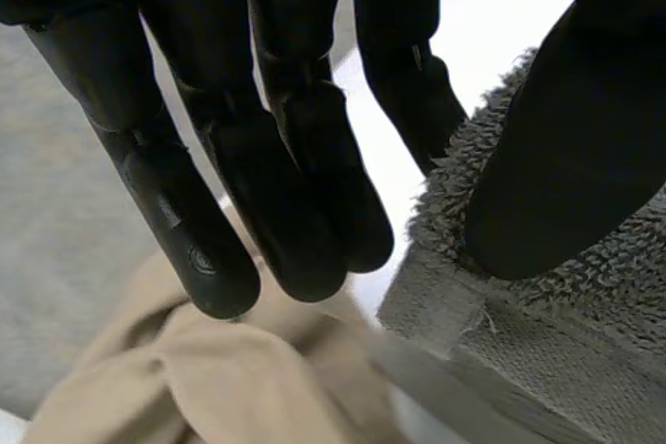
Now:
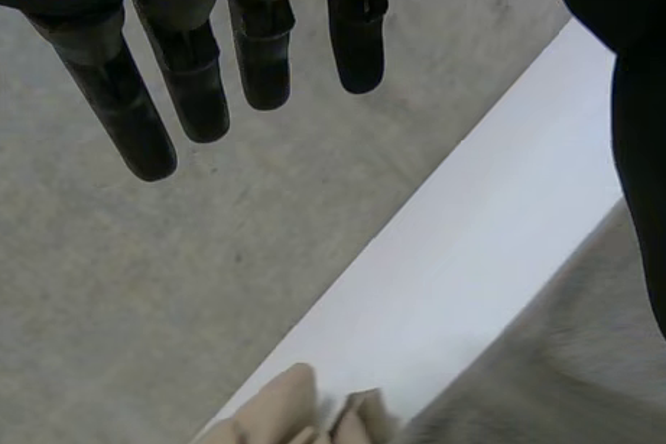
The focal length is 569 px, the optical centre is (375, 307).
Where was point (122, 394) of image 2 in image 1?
[45, 256]
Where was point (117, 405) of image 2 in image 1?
[41, 269]
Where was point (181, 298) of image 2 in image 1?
[106, 152]
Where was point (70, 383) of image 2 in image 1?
out of view
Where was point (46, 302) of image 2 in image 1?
out of view
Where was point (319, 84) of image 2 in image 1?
out of view
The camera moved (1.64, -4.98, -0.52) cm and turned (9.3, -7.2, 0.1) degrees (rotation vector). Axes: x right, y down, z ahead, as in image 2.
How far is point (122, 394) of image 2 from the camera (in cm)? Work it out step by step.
Match in image 1: (45, 256)
Lens distortion: small
With the camera's turn undone = (45, 256) rotated by (-9.3, 7.2, -0.1) degrees = (135, 349)
Disparity in y = 349 - 394 = -45 px
Pixels from centre = 349 - 307 = 42 px
Depth = (focal length · move down - pixels from centre · move ahead) / disparity = (569 · (-4.98) - 42 · (-0.52)) / (-45) = (-2833.62 - (-21.84)) / (-45) = -2811.78 / (-45) = 62.5 cm
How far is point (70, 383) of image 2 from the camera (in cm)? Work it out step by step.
Match in image 1: out of view, so can't triangulate
Depth by eye ≈ 60.6 cm
